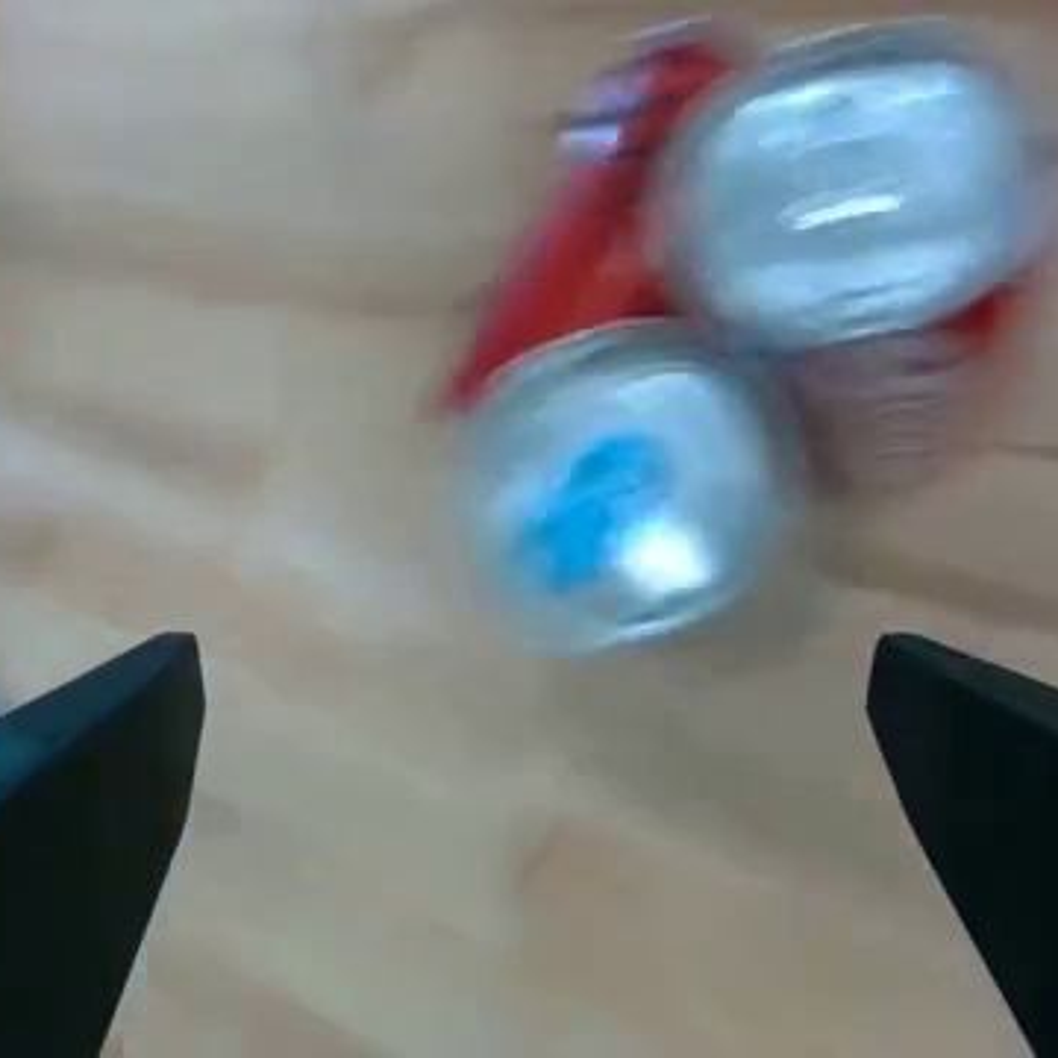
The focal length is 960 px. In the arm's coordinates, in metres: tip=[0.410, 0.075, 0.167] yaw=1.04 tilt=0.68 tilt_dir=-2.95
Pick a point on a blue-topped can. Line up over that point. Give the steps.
Blue-topped can: at (627, 530)
Where the gripper would land: (819, 669)
Gap right in the picture: about -0.008 m
Gap up in the picture: about 0.023 m
Picture right, in the arm's axes = (cos(yaw), sin(yaw)) = (cos(1.04), sin(1.04)) = (0.506, 0.862)
Picture up, in the arm's axes = (-sin(yaw), cos(yaw)) = (-0.862, 0.506)
Move = gap right * picture right + gap up * picture up = -0.008 * (0.506, 0.862) + 0.023 * (-0.862, 0.506) = (-0.024, 0.005) m
Goal = tip + move = (0.410, 0.075) + (-0.024, 0.005) = (0.386, 0.080) m
Distance to move = sqrt((-0.024)^2 + 0.005^2) = 0.025 m
Lined up to begin with (within 0.02 m)? 0.025 >= 0.02, so no
